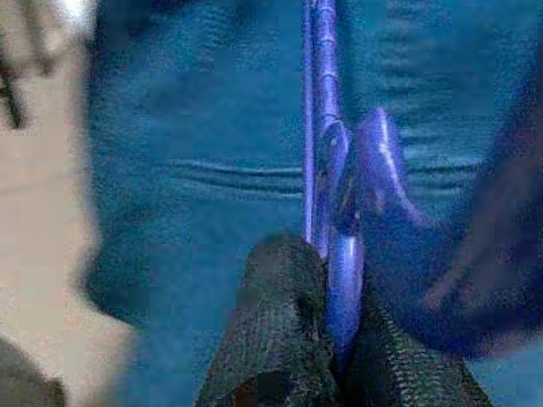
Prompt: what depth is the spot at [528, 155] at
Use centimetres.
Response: ~4.6 centimetres

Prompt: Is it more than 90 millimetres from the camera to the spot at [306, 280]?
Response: nope

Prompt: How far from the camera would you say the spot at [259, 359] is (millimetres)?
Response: ~60 millimetres

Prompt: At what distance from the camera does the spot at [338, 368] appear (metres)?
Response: ~0.068 metres

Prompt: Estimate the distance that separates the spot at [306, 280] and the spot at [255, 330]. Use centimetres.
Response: ~1.0 centimetres

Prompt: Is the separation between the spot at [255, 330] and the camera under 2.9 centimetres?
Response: nope

